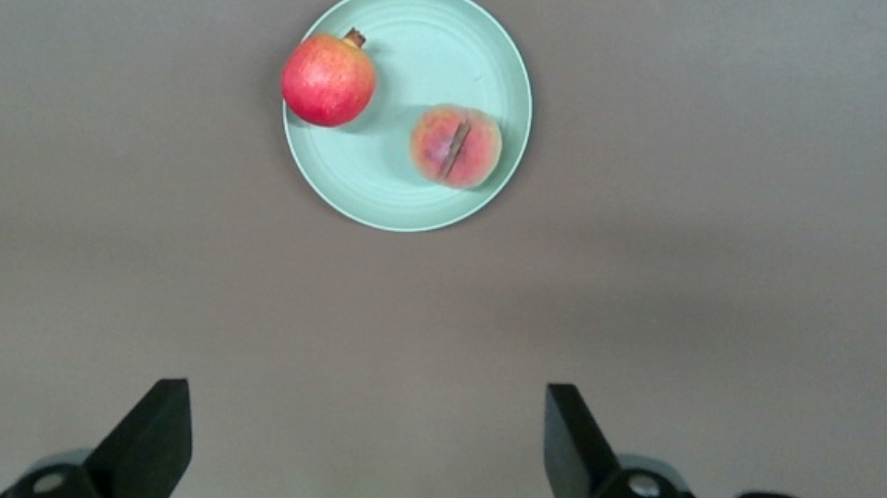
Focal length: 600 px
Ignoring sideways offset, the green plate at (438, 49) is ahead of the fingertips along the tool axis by 41.0 centimeters.
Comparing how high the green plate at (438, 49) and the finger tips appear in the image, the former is higher.
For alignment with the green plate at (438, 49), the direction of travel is right.
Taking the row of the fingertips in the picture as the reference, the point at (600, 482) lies below it.
